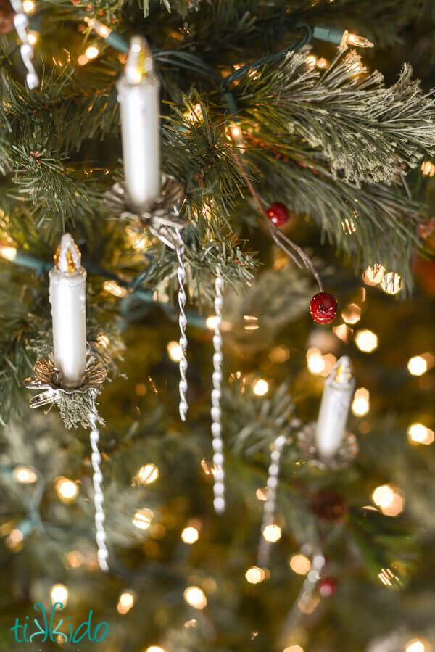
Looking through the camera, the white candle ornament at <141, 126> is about 13in away.
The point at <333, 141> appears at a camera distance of 16in.
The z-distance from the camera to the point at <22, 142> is 16in.
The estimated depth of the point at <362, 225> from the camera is 18in.
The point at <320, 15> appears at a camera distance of 19in.
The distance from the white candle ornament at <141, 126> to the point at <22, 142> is 4in.
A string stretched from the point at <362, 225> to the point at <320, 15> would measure 7in.
